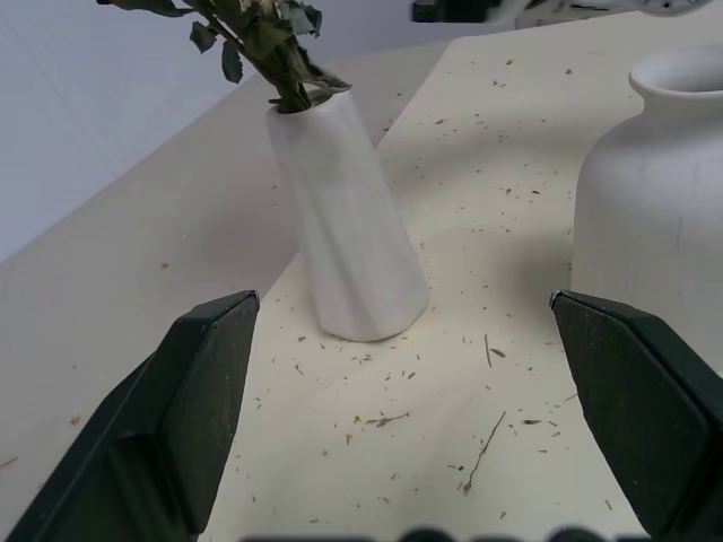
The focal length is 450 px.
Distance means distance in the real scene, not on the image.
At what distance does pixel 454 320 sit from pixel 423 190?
5.23 inches

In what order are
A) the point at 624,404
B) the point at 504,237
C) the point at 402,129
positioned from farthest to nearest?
1. the point at 402,129
2. the point at 504,237
3. the point at 624,404

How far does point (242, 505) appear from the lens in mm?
193

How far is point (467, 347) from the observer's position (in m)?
0.226

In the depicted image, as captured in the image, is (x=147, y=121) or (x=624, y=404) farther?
(x=147, y=121)

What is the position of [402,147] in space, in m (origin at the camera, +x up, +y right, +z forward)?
(0.113, 0.037, 0.400)

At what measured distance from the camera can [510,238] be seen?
0.903ft

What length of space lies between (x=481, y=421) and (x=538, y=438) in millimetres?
24

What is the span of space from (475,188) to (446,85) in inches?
8.43

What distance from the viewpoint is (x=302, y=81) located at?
0.619 feet

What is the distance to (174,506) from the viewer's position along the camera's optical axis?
2.60 inches

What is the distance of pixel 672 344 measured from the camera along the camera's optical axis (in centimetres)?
7.0

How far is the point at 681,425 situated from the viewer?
6.3cm

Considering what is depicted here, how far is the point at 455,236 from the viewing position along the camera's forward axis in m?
0.290

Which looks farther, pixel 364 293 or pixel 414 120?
pixel 414 120

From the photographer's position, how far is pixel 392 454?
0.195 m

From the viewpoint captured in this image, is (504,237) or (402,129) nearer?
(504,237)

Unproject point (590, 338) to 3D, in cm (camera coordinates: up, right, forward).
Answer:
(-1.3, 4.5, 8.8)

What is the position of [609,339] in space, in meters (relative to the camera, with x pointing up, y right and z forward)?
(-0.012, 0.045, 0.081)

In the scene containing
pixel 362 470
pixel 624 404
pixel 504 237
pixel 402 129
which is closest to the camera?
pixel 624 404

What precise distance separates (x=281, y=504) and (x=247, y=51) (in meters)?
0.192

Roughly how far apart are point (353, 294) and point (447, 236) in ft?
0.311

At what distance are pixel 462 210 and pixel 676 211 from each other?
6.58 inches
